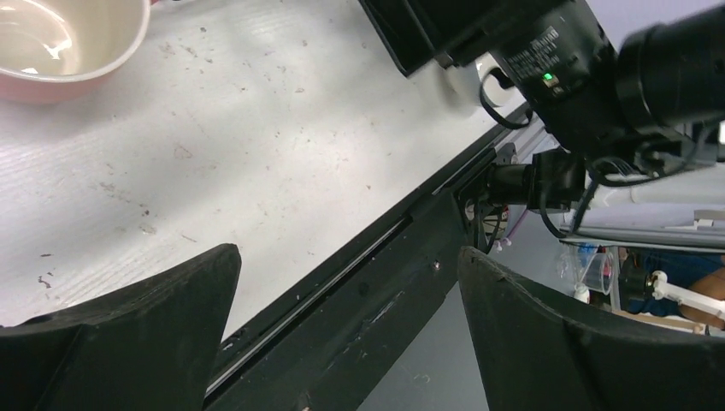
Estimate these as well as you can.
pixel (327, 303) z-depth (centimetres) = 37.0
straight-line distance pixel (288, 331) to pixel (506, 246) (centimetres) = 44.2
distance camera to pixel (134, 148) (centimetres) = 24.9
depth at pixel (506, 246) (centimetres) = 64.2
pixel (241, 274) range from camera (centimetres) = 30.6
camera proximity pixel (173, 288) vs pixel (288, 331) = pixel (173, 288)
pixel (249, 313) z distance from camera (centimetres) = 31.3
